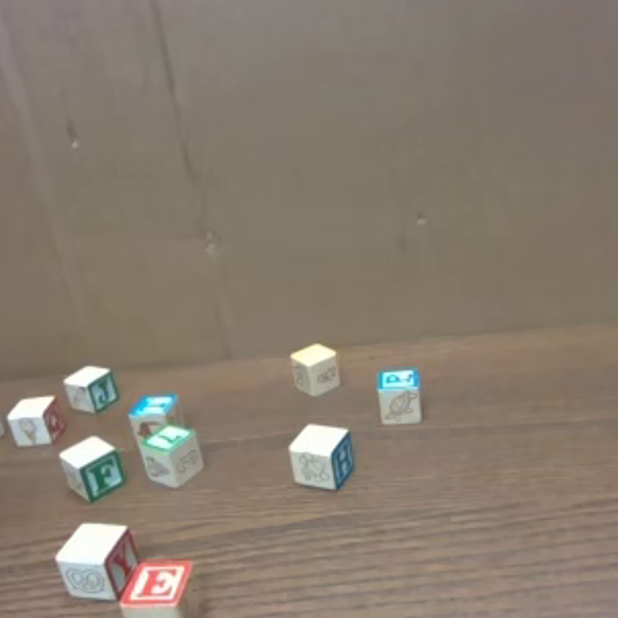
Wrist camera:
object width the green-faced cube located at x=89, y=459: 0.04 meters.
far object the top cube located at x=316, y=377 vs the pale wooden cube located at x=99, y=553: The top cube.
the green-faced cube located at x=89, y=459 camera range: 0.46 meters.
